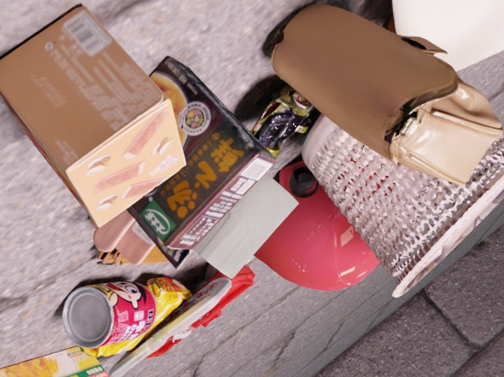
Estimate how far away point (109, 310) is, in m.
0.824
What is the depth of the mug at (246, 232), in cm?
81.0
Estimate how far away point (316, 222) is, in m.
0.957
